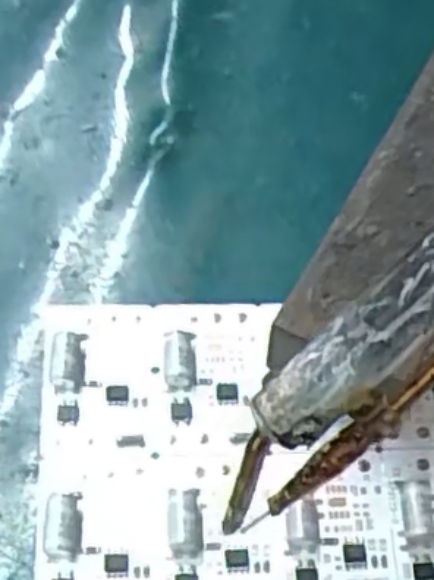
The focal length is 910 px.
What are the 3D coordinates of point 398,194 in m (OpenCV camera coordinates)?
(0.042, -0.022, 0.213)

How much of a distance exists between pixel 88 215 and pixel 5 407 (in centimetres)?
5.7

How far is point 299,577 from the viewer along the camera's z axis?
0.611 feet

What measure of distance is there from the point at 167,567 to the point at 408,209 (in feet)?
0.319

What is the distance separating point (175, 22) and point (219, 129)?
40 mm

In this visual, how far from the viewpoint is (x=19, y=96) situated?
260 millimetres

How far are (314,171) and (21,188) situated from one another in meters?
0.077

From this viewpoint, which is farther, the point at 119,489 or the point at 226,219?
the point at 226,219

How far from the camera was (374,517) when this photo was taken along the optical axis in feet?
0.637

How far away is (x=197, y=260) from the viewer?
0.760ft

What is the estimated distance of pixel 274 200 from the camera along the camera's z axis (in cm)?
24.6

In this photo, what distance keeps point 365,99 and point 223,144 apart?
4.4 centimetres

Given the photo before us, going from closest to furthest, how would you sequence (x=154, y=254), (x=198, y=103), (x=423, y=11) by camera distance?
(x=154, y=254)
(x=198, y=103)
(x=423, y=11)

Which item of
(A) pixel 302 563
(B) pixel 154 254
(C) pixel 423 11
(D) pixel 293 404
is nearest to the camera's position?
(D) pixel 293 404

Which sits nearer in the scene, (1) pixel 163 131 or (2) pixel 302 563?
(2) pixel 302 563

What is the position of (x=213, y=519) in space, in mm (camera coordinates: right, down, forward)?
(-1, 50, 193)

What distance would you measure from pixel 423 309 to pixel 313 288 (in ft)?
0.168

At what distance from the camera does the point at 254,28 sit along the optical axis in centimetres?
27.8

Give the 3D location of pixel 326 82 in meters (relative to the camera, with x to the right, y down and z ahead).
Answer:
(0.031, -0.058, 0.266)

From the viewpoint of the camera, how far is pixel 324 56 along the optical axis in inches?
10.72

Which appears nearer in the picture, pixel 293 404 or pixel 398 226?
pixel 293 404

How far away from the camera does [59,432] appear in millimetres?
203

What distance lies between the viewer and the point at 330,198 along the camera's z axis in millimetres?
247
